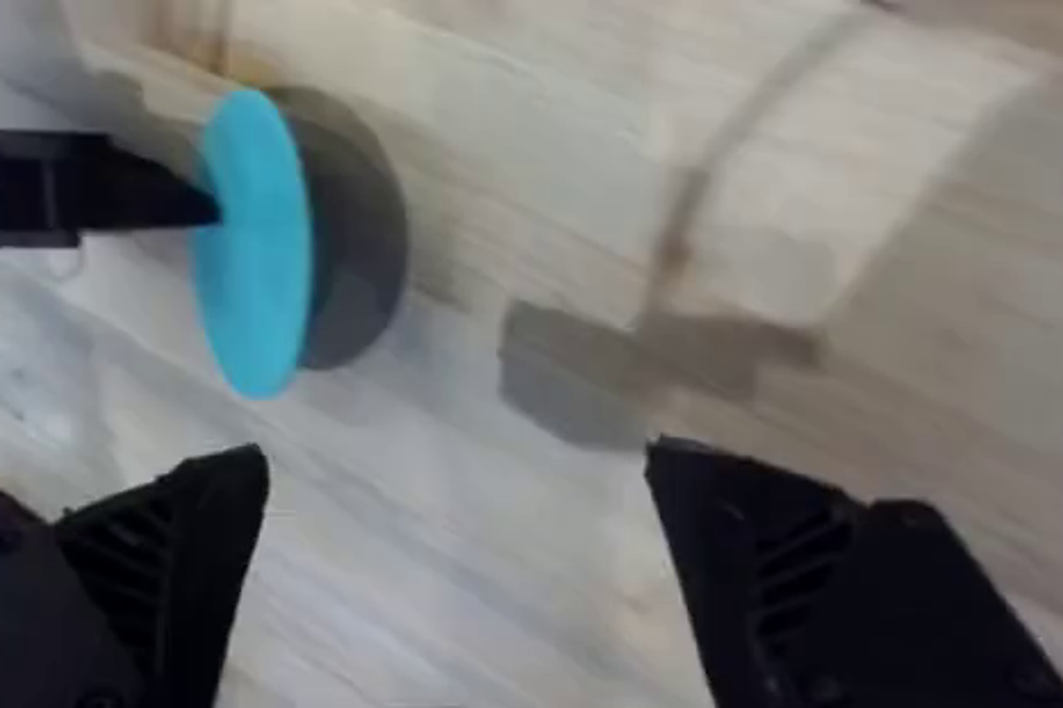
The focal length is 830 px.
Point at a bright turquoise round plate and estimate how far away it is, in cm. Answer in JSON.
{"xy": [256, 247], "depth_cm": 31.4}
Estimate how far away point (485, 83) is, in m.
0.280
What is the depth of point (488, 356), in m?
0.313
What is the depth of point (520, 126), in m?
0.279
